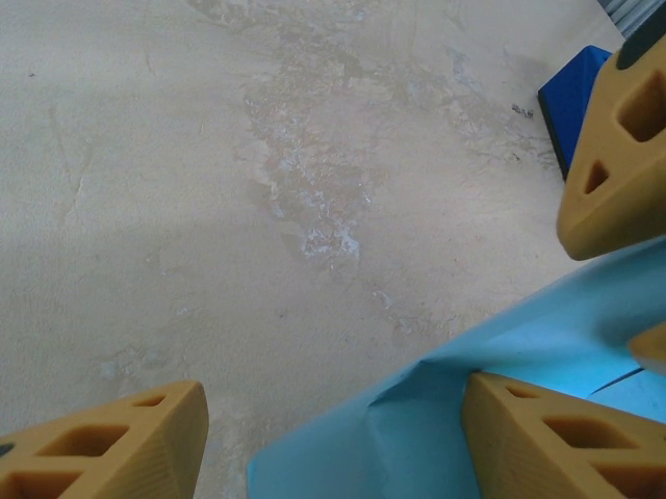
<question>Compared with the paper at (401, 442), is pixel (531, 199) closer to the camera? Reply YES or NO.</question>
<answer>NO</answer>
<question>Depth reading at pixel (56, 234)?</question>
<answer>Close to 8.6 inches.</answer>
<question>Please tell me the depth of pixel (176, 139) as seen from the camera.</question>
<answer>About 10.6 inches from the camera.</answer>
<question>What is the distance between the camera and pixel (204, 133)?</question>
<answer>Roughly 10.9 inches.</answer>
